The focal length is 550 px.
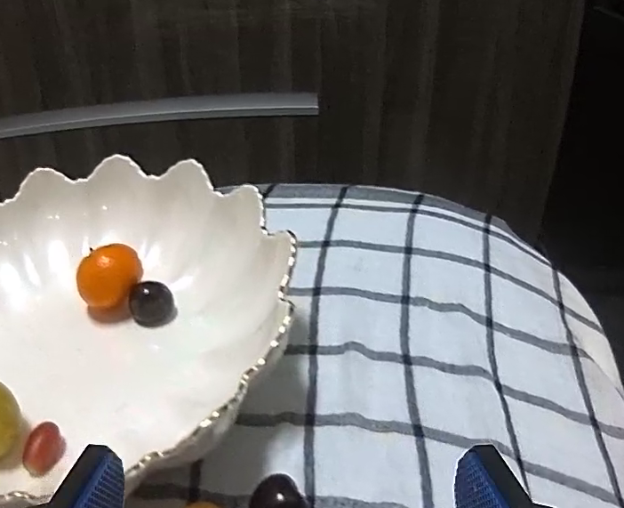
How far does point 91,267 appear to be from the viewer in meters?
0.325

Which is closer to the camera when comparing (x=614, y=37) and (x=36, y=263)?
(x=36, y=263)

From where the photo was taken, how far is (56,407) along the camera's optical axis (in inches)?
11.15

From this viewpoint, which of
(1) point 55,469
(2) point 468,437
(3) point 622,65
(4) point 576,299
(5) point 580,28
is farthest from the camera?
(5) point 580,28

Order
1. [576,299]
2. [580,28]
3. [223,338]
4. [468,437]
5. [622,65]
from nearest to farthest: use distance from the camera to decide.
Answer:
[468,437] < [223,338] < [576,299] < [622,65] < [580,28]

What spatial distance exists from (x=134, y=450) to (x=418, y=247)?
0.251 meters

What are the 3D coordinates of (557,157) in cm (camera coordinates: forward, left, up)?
(84.9, -41.3, 16.7)

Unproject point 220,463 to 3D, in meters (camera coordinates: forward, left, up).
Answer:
(0.266, 0.047, -0.108)

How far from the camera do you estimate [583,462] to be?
9.90 inches

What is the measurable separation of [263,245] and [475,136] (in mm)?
647

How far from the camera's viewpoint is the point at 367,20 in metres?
0.757

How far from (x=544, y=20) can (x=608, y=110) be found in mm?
185

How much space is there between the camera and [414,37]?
2.535ft

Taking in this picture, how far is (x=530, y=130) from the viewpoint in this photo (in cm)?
85.8

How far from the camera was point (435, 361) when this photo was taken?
320 mm

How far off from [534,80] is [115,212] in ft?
2.298

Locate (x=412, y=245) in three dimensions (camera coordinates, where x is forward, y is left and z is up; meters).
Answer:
(0.412, -0.077, 0.007)

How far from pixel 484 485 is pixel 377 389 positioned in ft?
0.680

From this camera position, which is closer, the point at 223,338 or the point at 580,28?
the point at 223,338

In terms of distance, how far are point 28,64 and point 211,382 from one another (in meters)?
0.726

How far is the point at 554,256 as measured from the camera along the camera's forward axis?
887mm

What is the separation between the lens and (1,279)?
356 mm
